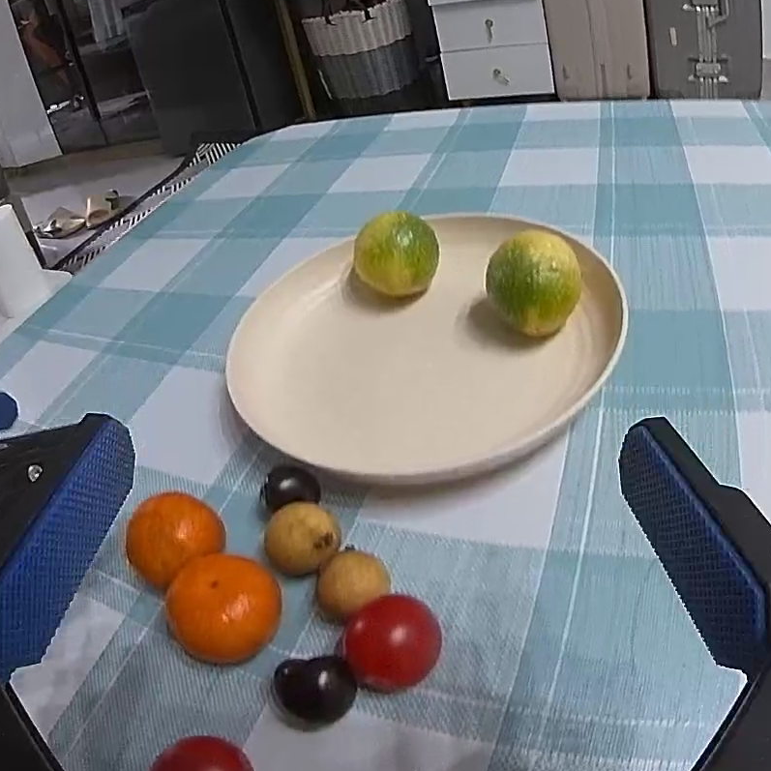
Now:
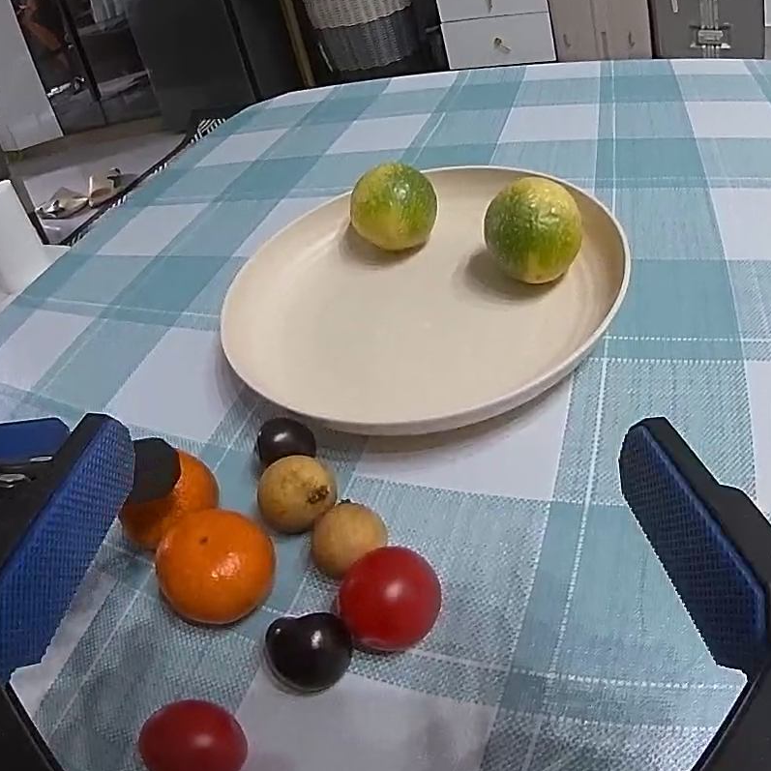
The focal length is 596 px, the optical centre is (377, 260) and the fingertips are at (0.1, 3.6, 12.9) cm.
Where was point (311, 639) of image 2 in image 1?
[317, 679]
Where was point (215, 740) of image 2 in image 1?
out of view
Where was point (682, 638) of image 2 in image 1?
[670, 678]
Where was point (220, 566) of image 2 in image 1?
[229, 608]
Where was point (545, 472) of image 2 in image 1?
[542, 521]
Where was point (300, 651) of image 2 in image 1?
[307, 690]
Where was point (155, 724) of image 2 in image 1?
[166, 758]
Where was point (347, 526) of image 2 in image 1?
[352, 573]
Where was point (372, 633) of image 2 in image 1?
[376, 673]
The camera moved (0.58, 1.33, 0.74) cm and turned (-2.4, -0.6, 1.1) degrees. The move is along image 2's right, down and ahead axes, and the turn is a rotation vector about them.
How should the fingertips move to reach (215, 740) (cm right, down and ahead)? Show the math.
Match in image 1: out of view, so can't triangulate
Estimated depth ~ 13.8 cm
Right of the camera ~ -5.2 cm
Down from the camera ~ 15.3 cm
Offset = (right, down, depth) - fingertips = (-5.2, 15.3, 13.8) - (0.1, 3.6, 12.9) = (-5.3, 11.7, 0.9) cm
If I closed now, would that point be between the fingertips? no
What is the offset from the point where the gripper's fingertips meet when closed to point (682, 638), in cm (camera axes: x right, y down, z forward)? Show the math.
Match in image 1: (670, 678)
Lens distortion: too large to triangulate
Estimated depth ~ 15.2 cm
Right of the camera ~ 10.4 cm
Down from the camera ~ 12.9 cm
Offset = (right, down, depth) - fingertips = (10.4, 12.9, 15.2) - (0.1, 3.6, 12.9) = (10.3, 9.3, 2.3) cm
If I closed now, would that point be between the fingertips? no
